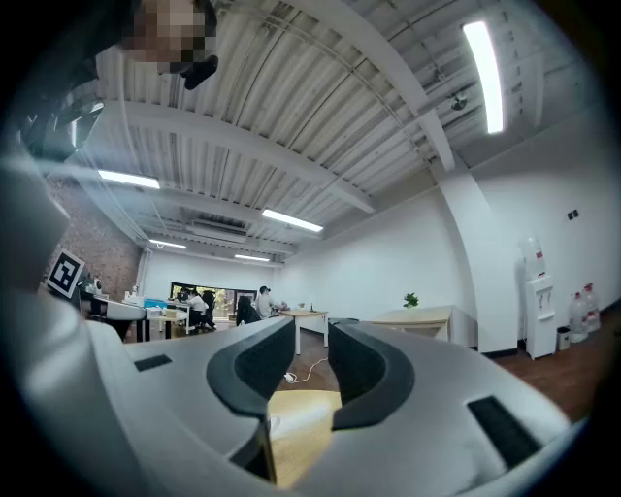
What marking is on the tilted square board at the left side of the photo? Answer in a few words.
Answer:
A black and white square marker pattern
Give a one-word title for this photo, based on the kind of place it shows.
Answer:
Workspace
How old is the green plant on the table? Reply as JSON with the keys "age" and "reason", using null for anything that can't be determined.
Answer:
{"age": null, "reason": "The photo doesn't show how old the plant is."}
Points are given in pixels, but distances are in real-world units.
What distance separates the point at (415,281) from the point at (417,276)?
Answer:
~0.10 m
